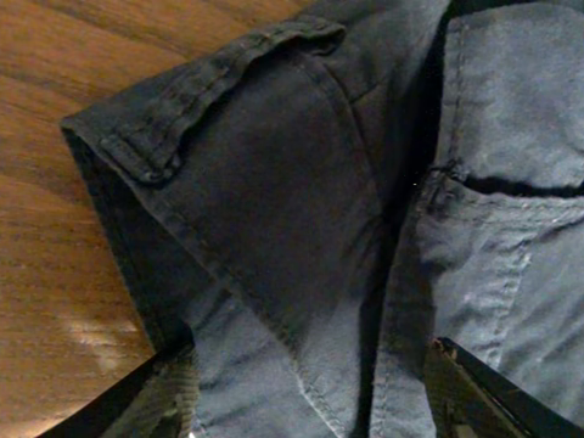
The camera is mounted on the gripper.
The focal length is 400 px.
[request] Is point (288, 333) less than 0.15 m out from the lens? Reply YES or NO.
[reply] YES.
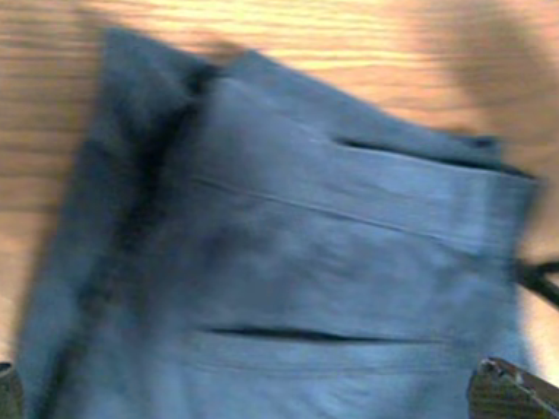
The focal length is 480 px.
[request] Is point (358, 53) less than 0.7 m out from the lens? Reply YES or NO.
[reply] YES.
